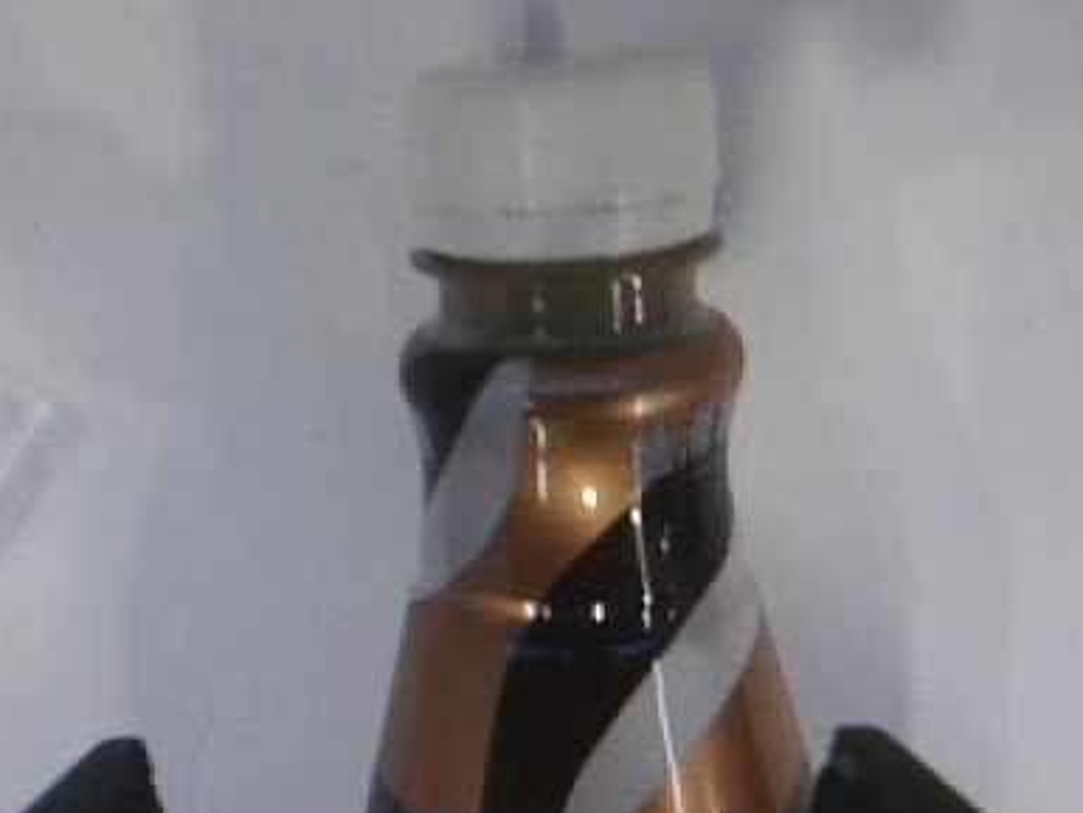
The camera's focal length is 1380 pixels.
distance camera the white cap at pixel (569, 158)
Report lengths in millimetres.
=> approx. 131 millimetres
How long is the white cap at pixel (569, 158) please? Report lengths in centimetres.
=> approx. 3.0 centimetres
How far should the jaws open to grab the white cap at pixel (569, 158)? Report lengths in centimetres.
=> approx. 1.8 centimetres
